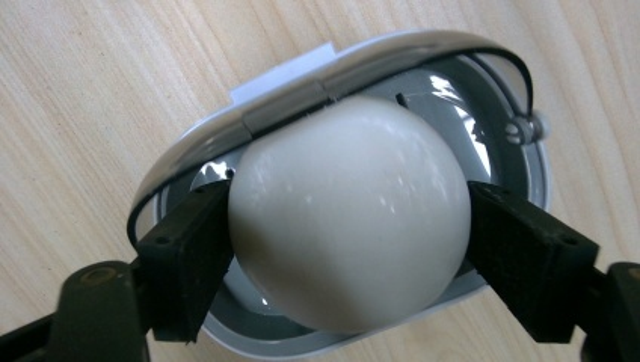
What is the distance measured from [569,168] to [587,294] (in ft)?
0.359

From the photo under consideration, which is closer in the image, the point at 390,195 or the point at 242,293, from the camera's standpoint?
the point at 390,195

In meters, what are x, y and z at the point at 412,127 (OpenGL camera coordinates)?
(0.020, 0.012, -0.071)

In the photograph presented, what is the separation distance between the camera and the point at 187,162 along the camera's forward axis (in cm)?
9.1

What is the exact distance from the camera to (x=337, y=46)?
13.8 centimetres

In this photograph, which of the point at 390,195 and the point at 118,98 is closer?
the point at 390,195

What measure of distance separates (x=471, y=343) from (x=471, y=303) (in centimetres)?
2.4

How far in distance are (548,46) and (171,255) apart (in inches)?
6.38

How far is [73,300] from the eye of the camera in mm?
54

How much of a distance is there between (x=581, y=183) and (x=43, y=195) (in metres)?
0.253

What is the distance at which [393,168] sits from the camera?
6.9 centimetres

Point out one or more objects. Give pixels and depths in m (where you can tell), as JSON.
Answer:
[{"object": "grey dish", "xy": [521, 181]}, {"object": "smooth white egg", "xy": [347, 219], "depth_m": 0.069}]

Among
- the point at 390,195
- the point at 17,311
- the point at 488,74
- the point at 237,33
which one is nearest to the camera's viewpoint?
the point at 390,195

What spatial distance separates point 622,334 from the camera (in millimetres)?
52

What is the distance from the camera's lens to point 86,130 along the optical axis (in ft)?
0.479

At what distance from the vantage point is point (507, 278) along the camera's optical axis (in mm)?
76

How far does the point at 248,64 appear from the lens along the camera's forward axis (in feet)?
0.457

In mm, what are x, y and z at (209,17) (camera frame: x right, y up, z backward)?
(-46, 68, -135)
